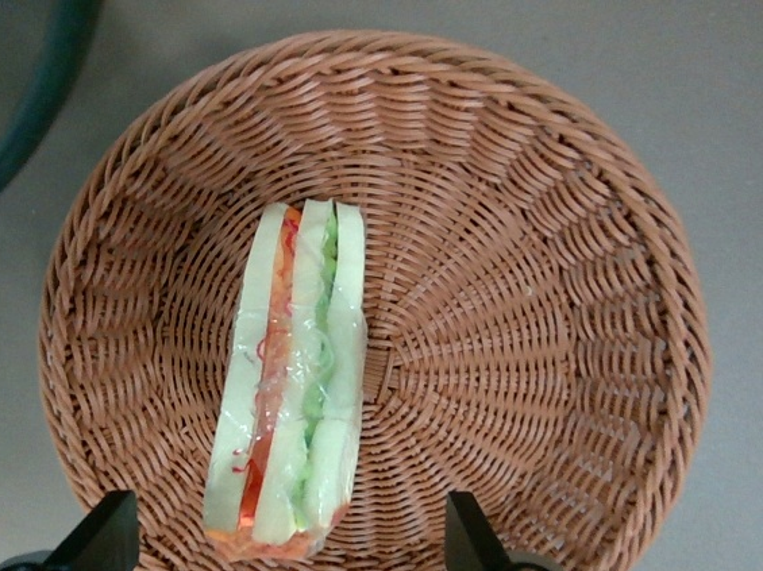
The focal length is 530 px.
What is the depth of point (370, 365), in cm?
26.5
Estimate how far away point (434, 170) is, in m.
0.249
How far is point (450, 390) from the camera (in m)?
0.262
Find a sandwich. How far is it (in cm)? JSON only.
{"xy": [291, 386], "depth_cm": 18.8}
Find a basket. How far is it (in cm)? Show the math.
Position in the image: (548, 203)
Endpoints: (49, 423), (689, 251)
Span in pixels = sqrt((689 - 49)^2 + (423 - 251)^2) = 663 px
True span: about 28.8 cm
Distance = focal length * true span / span in pixels = 530 * 28.8 / 663 = 23.0 cm
